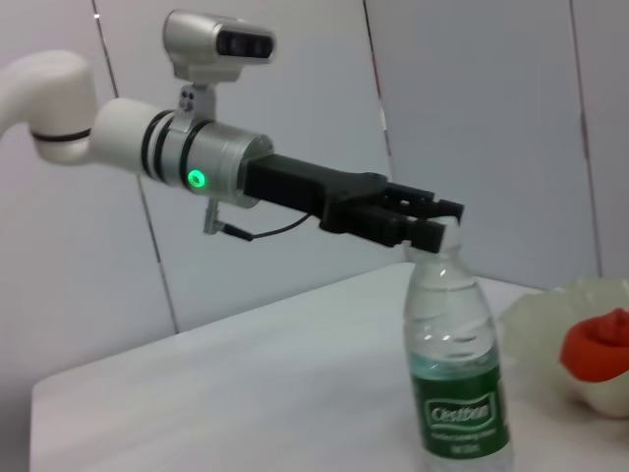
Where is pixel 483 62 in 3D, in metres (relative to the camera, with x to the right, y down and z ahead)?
(0.196, -0.212, 0.728)

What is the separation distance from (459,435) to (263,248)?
1.900 ft

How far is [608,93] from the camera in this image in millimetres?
587

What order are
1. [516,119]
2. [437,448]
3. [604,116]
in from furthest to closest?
[516,119] → [604,116] → [437,448]

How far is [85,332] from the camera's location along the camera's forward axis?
819 mm

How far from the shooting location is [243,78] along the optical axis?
2.808 ft

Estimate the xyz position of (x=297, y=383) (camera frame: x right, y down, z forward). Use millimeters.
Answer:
(-25, 152, 616)

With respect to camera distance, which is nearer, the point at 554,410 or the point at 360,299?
the point at 554,410

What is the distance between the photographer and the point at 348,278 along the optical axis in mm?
978

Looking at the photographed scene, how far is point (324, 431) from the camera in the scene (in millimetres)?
509

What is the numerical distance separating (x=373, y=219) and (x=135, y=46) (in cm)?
55.5

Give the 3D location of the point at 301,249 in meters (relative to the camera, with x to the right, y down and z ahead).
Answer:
(-0.031, 0.019, 0.933)

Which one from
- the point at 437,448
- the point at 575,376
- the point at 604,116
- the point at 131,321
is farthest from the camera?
the point at 131,321

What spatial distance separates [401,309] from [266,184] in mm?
419

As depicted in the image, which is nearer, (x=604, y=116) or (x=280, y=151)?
(x=604, y=116)

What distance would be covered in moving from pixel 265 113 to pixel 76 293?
1.197 ft

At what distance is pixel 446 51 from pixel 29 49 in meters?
0.525

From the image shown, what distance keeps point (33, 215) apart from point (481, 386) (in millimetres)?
637

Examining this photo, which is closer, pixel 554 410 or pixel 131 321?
pixel 554 410

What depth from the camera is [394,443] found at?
46.8 centimetres

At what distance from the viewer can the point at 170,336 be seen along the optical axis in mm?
866

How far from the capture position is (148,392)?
0.673 m

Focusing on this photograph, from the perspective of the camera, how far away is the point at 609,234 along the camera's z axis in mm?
633
